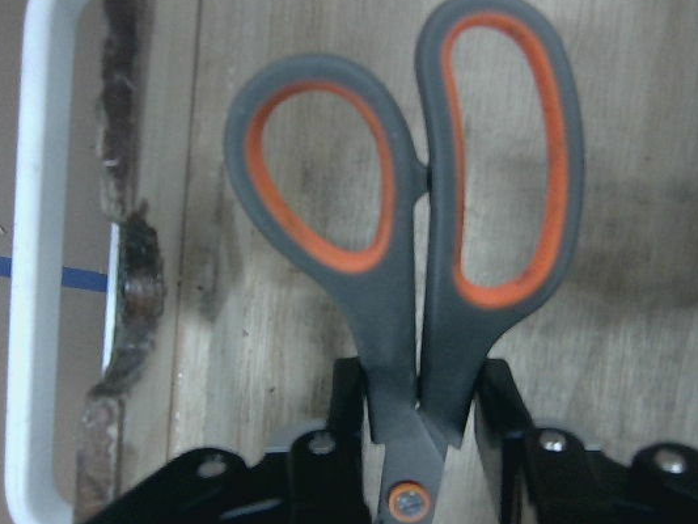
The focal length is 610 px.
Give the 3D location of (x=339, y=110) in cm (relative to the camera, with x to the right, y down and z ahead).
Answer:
(-0.3, -4.8, 19.1)

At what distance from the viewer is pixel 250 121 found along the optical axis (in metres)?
0.126

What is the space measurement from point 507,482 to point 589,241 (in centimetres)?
10.3

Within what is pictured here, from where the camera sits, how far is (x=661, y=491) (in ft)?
0.319

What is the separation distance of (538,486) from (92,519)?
0.222 feet

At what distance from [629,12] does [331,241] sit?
119mm

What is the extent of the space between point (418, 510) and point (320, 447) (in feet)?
0.168

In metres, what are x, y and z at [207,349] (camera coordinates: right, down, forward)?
(-0.038, 0.023, 0.166)

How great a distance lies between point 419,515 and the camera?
14.6 centimetres

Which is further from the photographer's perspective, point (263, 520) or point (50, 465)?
point (50, 465)

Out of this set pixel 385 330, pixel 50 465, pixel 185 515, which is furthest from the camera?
pixel 50 465

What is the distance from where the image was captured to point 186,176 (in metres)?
0.150

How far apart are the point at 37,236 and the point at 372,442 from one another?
0.104 meters

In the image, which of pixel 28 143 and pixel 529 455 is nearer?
pixel 529 455

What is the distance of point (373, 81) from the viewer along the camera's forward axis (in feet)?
0.416

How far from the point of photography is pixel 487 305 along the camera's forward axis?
0.431 ft

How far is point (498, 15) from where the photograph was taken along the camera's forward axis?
0.133 metres

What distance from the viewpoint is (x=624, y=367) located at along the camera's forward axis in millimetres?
199

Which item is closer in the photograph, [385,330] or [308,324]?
[385,330]

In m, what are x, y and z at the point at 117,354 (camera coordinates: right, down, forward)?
(-0.055, 0.022, 0.148)

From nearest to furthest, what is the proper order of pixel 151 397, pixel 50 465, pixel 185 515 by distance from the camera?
pixel 185 515 < pixel 151 397 < pixel 50 465

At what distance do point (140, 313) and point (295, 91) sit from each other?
0.066 m

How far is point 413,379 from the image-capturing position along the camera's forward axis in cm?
13.7
